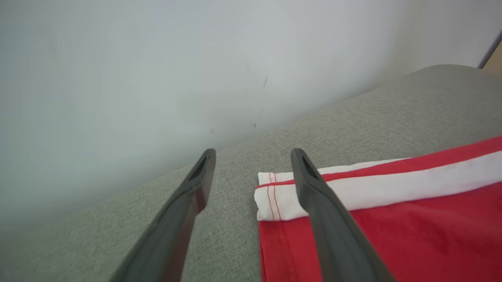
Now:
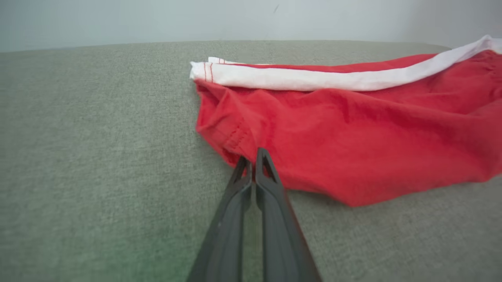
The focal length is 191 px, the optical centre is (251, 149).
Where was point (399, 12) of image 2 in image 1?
[380, 46]
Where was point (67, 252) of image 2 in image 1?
out of view
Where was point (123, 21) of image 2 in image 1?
[91, 159]
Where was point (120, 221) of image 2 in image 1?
out of view
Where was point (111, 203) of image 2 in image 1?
out of view
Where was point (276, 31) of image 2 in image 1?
[266, 107]
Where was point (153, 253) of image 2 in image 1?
out of view
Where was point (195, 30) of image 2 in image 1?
[179, 138]
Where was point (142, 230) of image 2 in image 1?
out of view
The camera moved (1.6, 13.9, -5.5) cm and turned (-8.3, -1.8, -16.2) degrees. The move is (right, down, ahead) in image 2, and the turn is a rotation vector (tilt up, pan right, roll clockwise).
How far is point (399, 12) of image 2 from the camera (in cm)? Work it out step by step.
Same point in image 1: (380, 46)
Lens distortion: too large to triangulate
Depth ≈ 46.4 cm
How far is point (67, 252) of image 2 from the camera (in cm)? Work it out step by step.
Same point in image 1: out of view, so can't triangulate
Depth ≈ 7.6 cm
